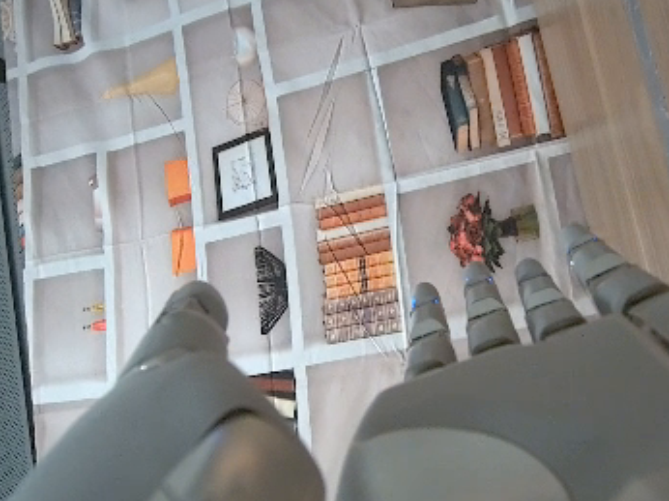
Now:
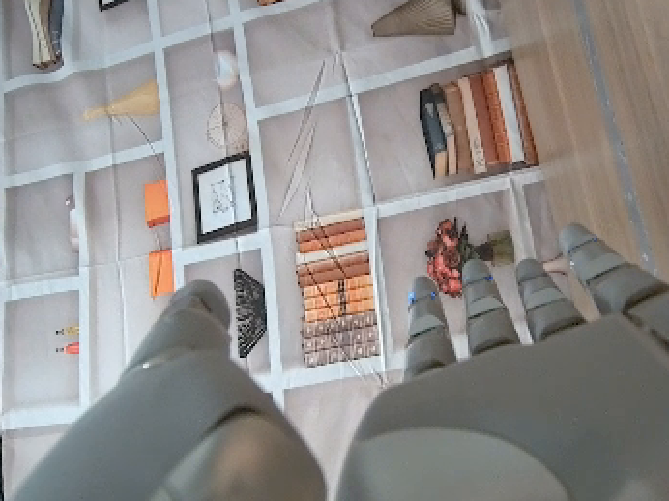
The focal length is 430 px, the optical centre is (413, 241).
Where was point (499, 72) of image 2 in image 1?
[524, 41]
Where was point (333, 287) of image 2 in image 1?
[354, 264]
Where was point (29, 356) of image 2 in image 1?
[58, 333]
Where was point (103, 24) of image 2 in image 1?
[122, 3]
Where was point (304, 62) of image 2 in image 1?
[322, 37]
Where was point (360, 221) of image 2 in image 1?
[380, 197]
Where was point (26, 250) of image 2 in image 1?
[51, 230]
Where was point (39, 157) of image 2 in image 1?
[63, 138]
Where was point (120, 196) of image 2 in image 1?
[142, 175]
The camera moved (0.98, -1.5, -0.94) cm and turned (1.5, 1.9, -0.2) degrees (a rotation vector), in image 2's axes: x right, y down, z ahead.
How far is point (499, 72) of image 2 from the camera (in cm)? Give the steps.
In image 1: (524, 41)
Lens distortion: small, but non-square pixels can throw off triangulation
Depth by eye ≈ 58.6 cm
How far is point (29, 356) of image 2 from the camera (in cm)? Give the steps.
In image 1: (58, 333)
Lens distortion: small, but non-square pixels can throw off triangulation
Depth by eye ≈ 65.3 cm
